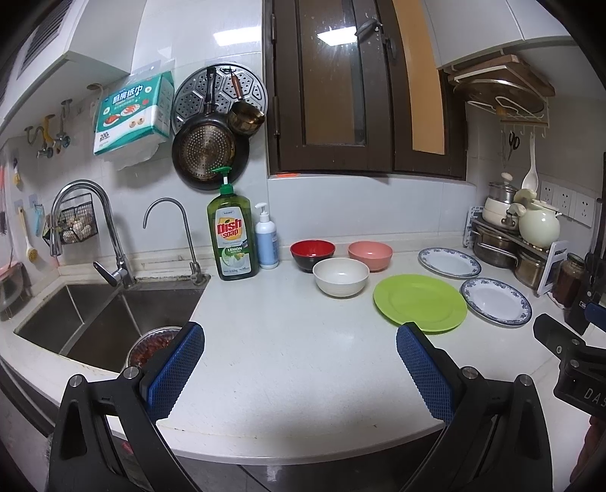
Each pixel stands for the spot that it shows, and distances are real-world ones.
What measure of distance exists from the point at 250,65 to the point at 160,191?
1.496 feet

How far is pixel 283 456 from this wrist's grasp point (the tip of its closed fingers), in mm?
209

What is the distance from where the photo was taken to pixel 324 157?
0.629m

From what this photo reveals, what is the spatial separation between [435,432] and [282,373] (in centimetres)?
24.9

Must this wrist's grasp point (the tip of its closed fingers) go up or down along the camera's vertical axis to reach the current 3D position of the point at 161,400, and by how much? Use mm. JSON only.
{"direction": "down", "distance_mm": 17}

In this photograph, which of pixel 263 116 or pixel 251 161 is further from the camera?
pixel 251 161

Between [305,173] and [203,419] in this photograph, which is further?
[305,173]

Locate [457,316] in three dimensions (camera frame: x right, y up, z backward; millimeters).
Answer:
(320, -121, -385)

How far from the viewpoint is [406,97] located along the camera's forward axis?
0.593 metres

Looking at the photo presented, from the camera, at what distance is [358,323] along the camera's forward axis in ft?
1.389

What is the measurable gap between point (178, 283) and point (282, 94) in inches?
25.33

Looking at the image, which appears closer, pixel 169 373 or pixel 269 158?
pixel 169 373

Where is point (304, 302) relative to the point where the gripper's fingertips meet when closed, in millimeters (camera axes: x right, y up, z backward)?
(9, -65, -369)

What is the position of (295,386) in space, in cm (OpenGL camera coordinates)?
(-0.8, -18.7, -29.9)

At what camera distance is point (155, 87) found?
389 millimetres

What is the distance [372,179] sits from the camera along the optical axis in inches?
25.34

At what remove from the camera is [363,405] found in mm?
260

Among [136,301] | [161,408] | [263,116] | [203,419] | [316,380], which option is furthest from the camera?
[136,301]

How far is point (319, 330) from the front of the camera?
41.1 cm

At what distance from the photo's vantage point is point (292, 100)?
0.577 m

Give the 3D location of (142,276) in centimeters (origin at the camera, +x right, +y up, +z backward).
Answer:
(-52.6, -6.4, -64.2)

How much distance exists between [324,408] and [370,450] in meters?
0.088

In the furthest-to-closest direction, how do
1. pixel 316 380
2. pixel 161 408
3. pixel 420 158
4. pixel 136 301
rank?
1. pixel 420 158
2. pixel 136 301
3. pixel 316 380
4. pixel 161 408

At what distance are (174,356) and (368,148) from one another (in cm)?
65.9

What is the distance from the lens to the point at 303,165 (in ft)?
2.147

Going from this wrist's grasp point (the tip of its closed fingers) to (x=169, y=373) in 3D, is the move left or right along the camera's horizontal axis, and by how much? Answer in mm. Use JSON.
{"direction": "left", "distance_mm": 49}

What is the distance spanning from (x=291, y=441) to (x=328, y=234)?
0.575m
